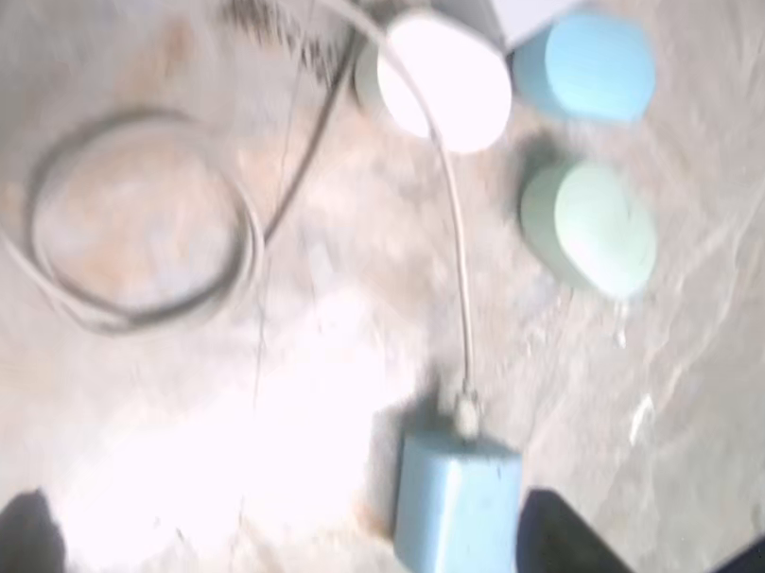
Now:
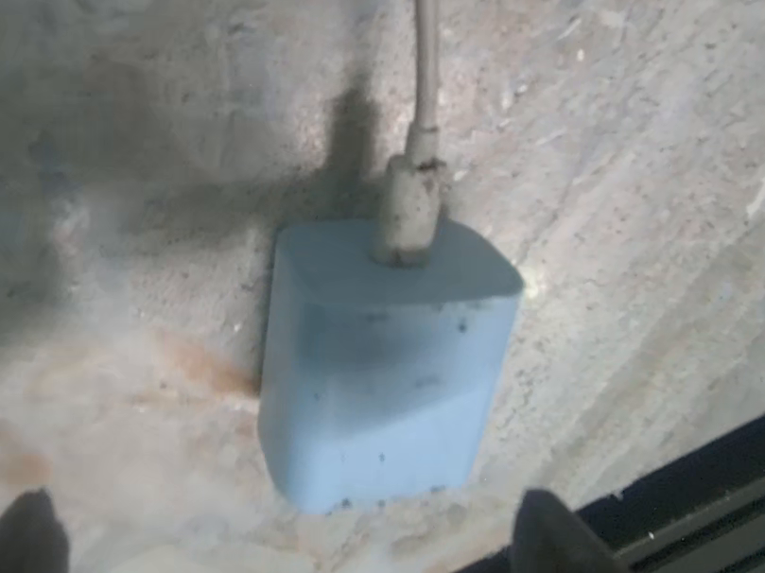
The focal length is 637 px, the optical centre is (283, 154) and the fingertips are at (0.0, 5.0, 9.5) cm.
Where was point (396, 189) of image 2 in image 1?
[460, 408]
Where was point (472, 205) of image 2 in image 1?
[491, 424]
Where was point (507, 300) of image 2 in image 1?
[517, 461]
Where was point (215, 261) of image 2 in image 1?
[374, 452]
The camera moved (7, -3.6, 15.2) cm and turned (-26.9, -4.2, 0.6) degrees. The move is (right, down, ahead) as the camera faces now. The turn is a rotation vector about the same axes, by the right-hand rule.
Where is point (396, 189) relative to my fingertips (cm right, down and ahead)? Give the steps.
Match in image 1: (460, 408)
Lens distortion: small
With the camera's turn undone = (460, 408) rotated by (26.9, 4.2, -0.6) degrees = (499, 96)
Disparity in x = 499 - 396 = 103 px
Pixels from centre = 499 - 283 = 216 px
Depth = (focal length × move right - pixels from centre × move ahead) / disparity = (637 × 7 - 216 × 15.2) / 103 = (4459 - 3283.2) / 103 = 1175.8 / 103 = 11.4 cm
Right of the camera = (x - centre x) × depth / focal length = (396 - 283) × 11.4 / 637 = 2.0 cm
Down from the camera = (y - centre y) × depth / focal length = (189 - 154) × 11.4 / 637 = 0.6 cm
Offset = (right, down, depth) - fingertips = (2.0, 0.6, 11.4) - (0.0, 5.0, 9.5) = (2.0, -4.4, 1.9) cm
Between the fingers? no
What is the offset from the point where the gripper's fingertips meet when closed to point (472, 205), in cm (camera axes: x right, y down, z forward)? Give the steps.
Match in image 1: (491, 424)
Lens distortion: small, but non-square pixels can throw off triangulation
Depth ≈ 13.7 cm
Right of the camera = (x - centre x) × depth / focal length = (472 - 283) × 13.7 / 637 = 4.1 cm
Down from the camera = (y - centre y) × depth / focal length = (205 - 154) × 13.7 / 637 = 1.1 cm
Offset = (right, down, depth) - fingertips = (4.1, 1.1, 13.7) - (0.0, 5.0, 9.5) = (4.1, -3.9, 4.2) cm
Between the fingers? no
